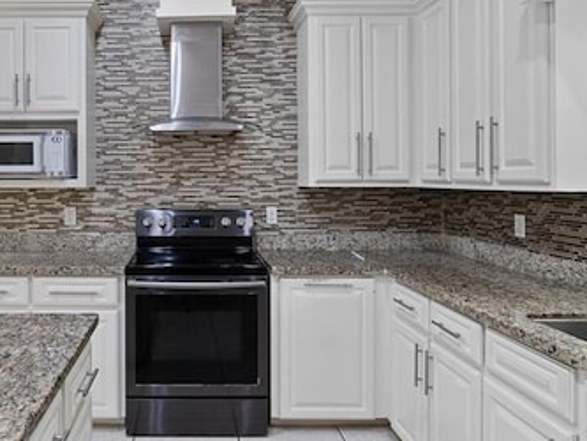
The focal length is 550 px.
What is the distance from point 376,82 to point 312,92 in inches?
14.4

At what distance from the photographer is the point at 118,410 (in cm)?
292

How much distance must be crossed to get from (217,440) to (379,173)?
66.6 inches

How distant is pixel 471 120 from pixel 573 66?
0.56 m

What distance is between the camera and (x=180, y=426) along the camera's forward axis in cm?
293

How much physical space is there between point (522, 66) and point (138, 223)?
2200 mm

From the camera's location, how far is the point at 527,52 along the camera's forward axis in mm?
2323

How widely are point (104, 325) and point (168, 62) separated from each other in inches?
65.6

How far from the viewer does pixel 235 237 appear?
11.4 feet

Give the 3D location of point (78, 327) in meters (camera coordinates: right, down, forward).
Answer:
(-0.64, 0.32, 1.61)

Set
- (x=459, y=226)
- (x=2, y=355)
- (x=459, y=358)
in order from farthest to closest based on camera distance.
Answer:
(x=459, y=226) > (x=459, y=358) > (x=2, y=355)

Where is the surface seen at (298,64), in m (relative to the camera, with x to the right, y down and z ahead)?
(0.03, -0.98, 3.47)

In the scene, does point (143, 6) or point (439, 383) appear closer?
point (439, 383)

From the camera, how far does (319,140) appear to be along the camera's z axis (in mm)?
3252

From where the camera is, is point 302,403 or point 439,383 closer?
point 439,383

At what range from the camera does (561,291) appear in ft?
8.18

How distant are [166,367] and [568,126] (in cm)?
211

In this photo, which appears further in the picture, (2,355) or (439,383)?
(439,383)

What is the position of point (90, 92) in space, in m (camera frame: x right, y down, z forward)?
(-1.22, -0.77, 3.14)

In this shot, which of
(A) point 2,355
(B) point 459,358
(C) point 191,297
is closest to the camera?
(A) point 2,355

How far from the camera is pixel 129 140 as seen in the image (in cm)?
338

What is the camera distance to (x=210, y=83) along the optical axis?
10.6ft

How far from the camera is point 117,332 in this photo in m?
2.87
